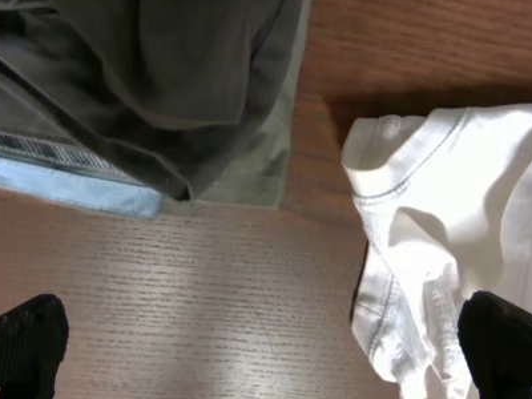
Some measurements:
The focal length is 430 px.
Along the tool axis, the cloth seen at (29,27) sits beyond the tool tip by 86 millimeters.
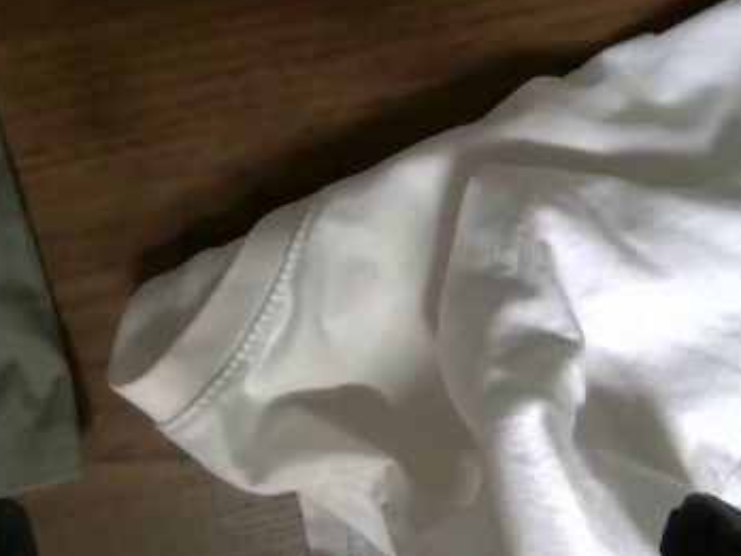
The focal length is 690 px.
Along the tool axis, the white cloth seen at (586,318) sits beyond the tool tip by 83 millimeters.
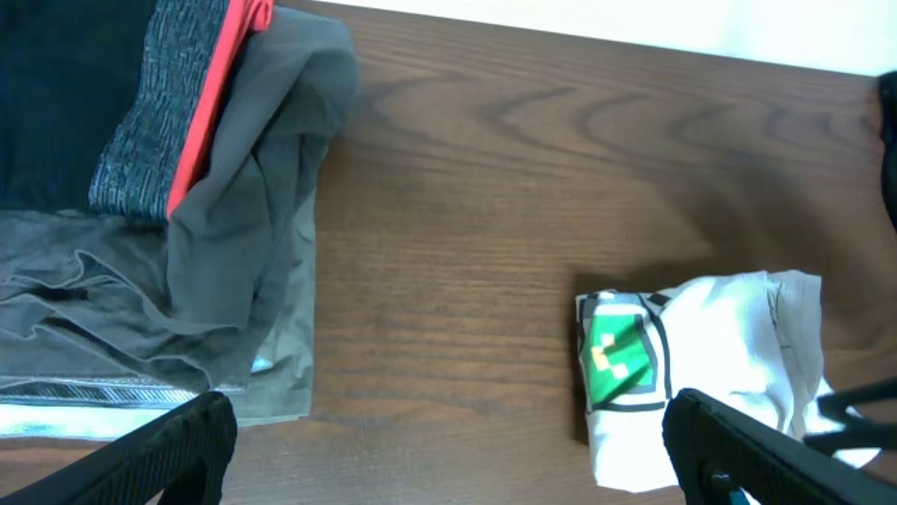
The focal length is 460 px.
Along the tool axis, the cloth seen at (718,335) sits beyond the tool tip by 198 millimeters.
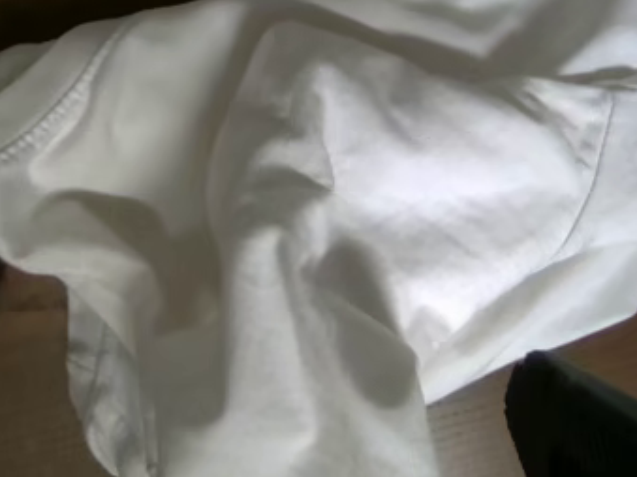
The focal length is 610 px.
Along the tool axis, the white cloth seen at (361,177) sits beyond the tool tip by 82 millimeters.
